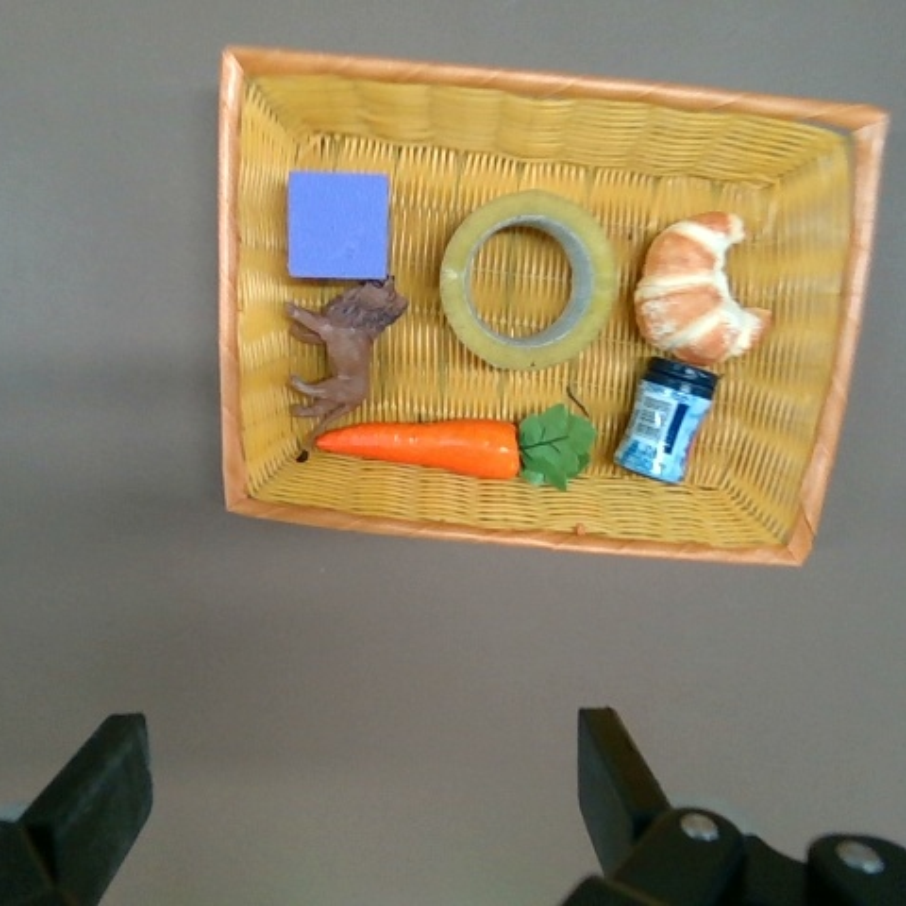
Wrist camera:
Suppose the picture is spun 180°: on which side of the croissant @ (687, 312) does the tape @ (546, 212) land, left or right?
right
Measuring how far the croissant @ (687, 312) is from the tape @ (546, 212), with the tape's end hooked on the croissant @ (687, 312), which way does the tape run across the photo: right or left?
left
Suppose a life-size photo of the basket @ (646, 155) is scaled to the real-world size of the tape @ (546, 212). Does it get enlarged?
no
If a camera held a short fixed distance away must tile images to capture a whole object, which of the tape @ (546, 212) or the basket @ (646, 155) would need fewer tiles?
the tape
